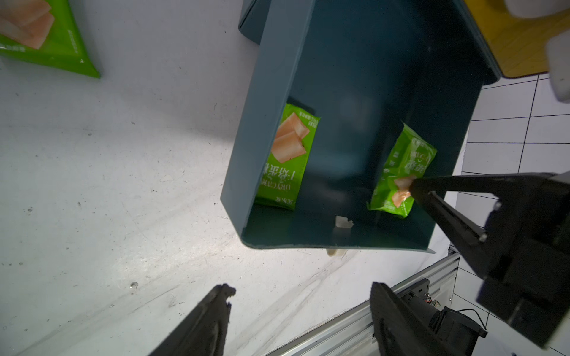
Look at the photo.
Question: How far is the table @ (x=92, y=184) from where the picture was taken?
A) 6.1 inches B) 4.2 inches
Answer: A

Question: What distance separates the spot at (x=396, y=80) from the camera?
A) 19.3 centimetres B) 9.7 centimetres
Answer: A

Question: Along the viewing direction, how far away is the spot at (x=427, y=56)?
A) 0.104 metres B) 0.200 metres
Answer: B

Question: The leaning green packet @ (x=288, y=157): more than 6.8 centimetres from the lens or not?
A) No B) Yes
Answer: B

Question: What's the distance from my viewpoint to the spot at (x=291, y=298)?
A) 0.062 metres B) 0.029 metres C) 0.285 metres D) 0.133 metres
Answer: C

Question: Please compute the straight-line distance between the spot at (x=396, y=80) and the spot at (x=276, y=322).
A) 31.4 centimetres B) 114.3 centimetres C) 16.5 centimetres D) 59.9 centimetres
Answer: A

